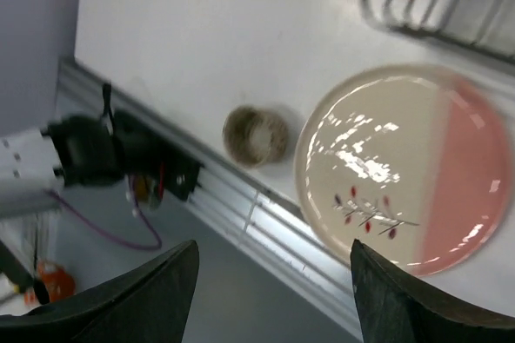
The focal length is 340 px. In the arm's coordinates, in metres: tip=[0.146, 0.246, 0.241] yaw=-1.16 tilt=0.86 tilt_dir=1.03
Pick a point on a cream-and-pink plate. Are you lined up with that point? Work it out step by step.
Cream-and-pink plate: pixel (404, 168)
Spot straight below the gripper: (410, 185)
Offset right in the image ~ -0.006 m
Offset up in the image ~ 0.016 m
Image right, in the arm's axes = (cos(yaw), sin(yaw)) = (cos(-1.16), sin(-1.16)) = (0.399, -0.917)
Image up, in the arm's axes = (-sin(yaw), cos(yaw)) = (0.917, 0.399)
Move = offset right * image right + offset up * image up = -0.006 * (0.399, -0.917) + 0.016 * (0.917, 0.399) = (0.012, 0.012) m
New position = tip + move = (0.146, 0.246) + (0.012, 0.012) = (0.158, 0.258) m
Length of the move = sqrt(0.012**2 + 0.012**2) = 0.017 m
Lined up (within 0.02 m)? 0.017 < 0.02, so yes
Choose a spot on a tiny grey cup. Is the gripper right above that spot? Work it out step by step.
Tiny grey cup: pixel (254, 132)
Spot straight below the gripper: (410, 185)
Offset right in the image ~ -0.191 m
Offset up in the image ~ 0.050 m
Image right, in the arm's axes = (cos(yaw), sin(yaw)) = (cos(-1.16), sin(-1.16)) = (0.399, -0.917)
Image up, in the arm's axes = (-sin(yaw), cos(yaw)) = (0.917, 0.399)
Move = offset right * image right + offset up * image up = -0.191 * (0.399, -0.917) + 0.050 * (0.917, 0.399) = (-0.030, 0.195) m
New position = tip + move = (0.146, 0.246) + (-0.030, 0.195) = (0.116, 0.441) m
Length of the move = sqrt((-0.030)**2 + 0.195**2) = 0.197 m
Lined up (within 0.02 m)? 0.197 >= 0.02, so no
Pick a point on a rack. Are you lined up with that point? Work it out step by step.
Rack: pixel (509, 32)
Spot straight below the gripper: (410, 185)
Offset right in the image ~ 0.067 m
Offset up in the image ~ 0.129 m
Image right, in the arm's axes = (cos(yaw), sin(yaw)) = (cos(-1.16), sin(-1.16)) = (0.399, -0.917)
Image up, in the arm's axes = (-sin(yaw), cos(yaw)) = (0.917, 0.399)
Move = offset right * image right + offset up * image up = 0.067 * (0.399, -0.917) + 0.129 * (0.917, 0.399) = (0.145, -0.010) m
New position = tip + move = (0.146, 0.246) + (0.145, -0.010) = (0.291, 0.236) m
Length of the move = sqrt(0.145**2 + (-0.010)**2) = 0.145 m
Lined up (within 0.02 m)? 0.145 >= 0.02, so no
